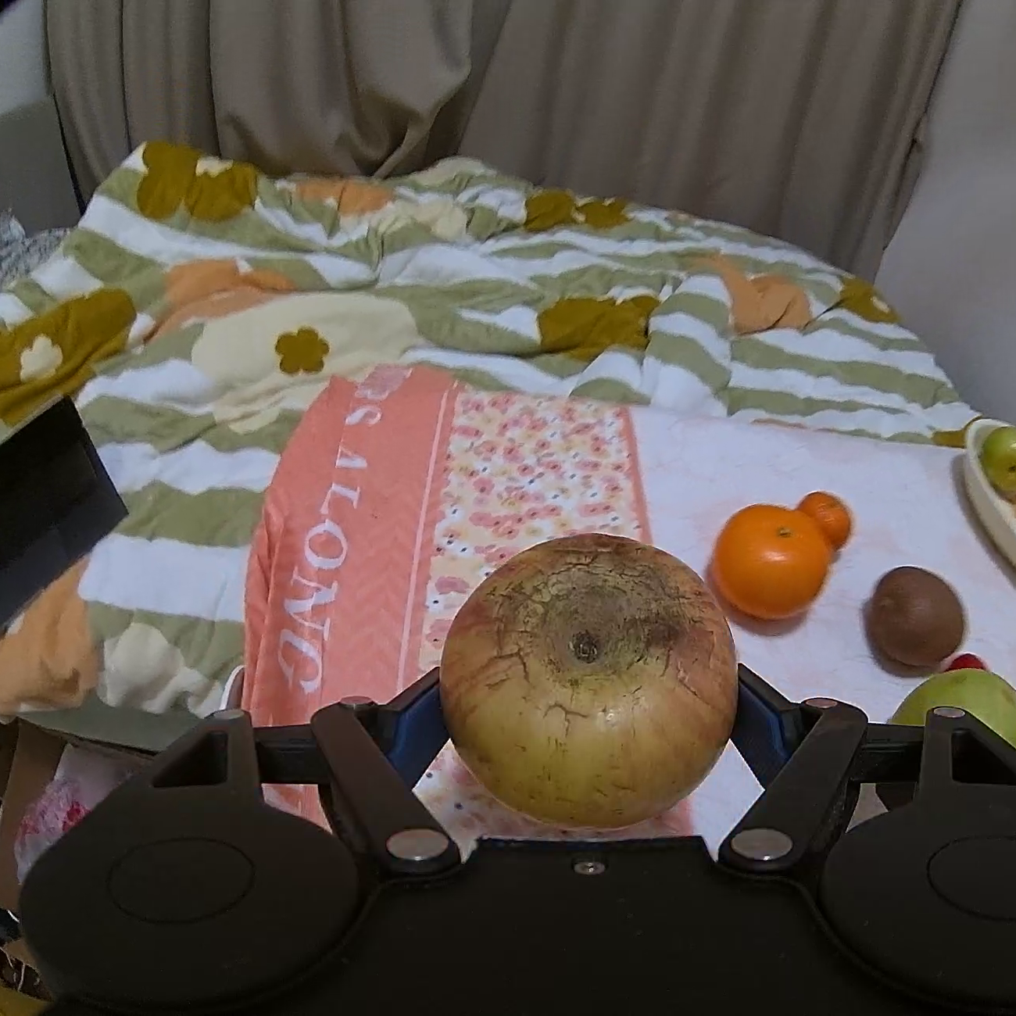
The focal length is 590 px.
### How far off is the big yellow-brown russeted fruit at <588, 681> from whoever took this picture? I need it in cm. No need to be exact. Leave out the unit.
11

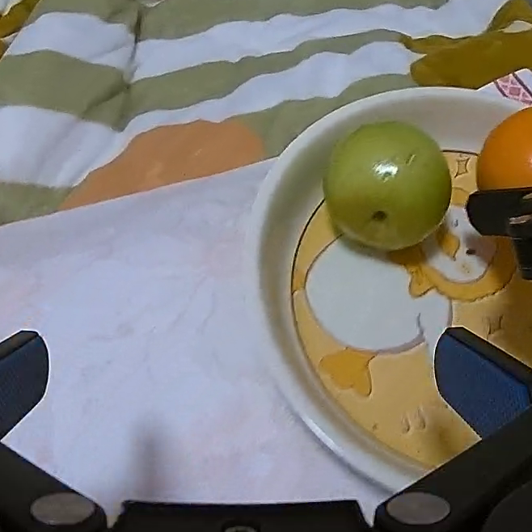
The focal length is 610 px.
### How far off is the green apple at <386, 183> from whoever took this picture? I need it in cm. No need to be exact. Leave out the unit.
23

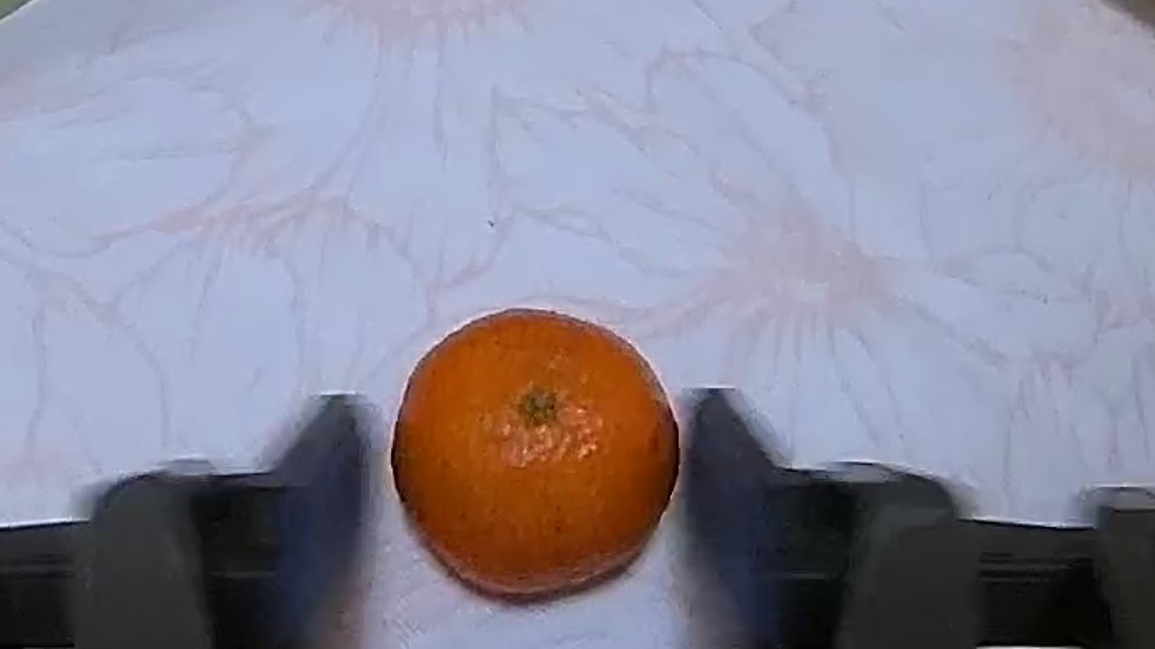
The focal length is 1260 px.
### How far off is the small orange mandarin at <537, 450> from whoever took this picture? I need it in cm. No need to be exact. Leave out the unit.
14

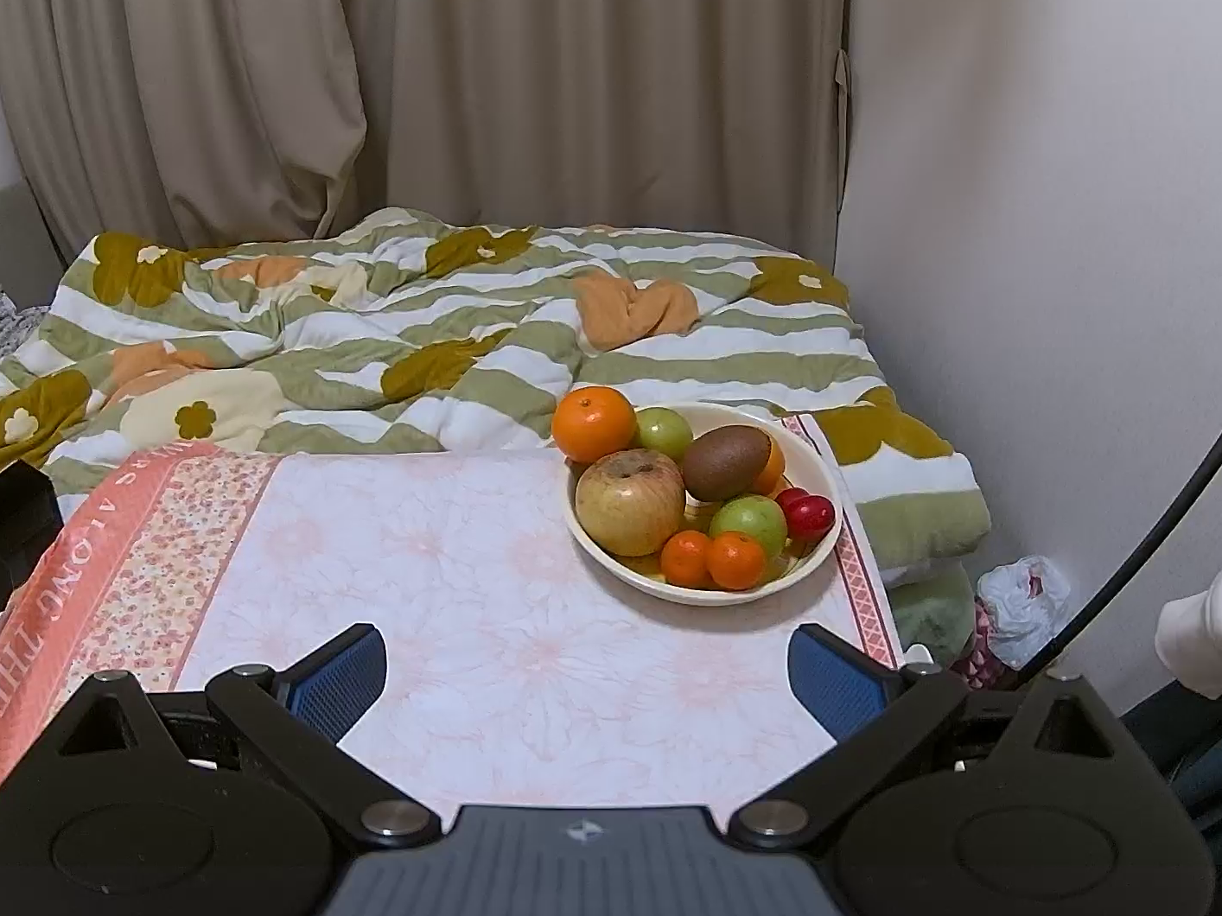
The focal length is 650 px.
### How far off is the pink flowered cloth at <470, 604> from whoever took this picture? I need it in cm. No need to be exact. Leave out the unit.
41

